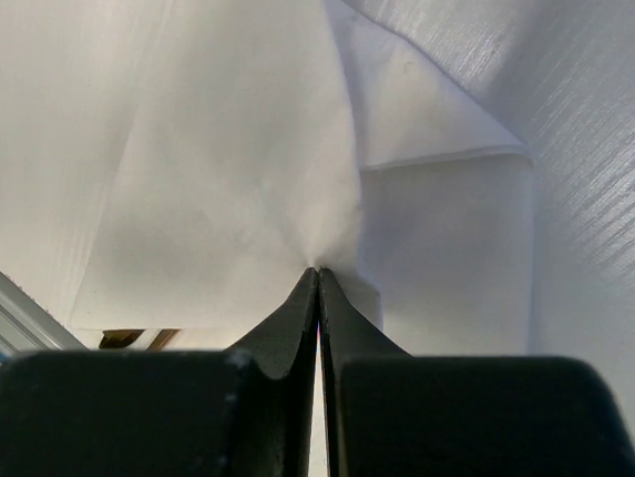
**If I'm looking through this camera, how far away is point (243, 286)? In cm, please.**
Depth: 16.6 cm.

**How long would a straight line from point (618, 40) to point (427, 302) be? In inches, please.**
Best guess: 3.3 in.

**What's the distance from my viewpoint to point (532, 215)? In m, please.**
Depth: 0.113 m.

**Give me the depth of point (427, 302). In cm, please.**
It's roughly 13.5 cm from the lens.

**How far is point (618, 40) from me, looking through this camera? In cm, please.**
Its depth is about 9.1 cm.

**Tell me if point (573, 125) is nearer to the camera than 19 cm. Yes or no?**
yes

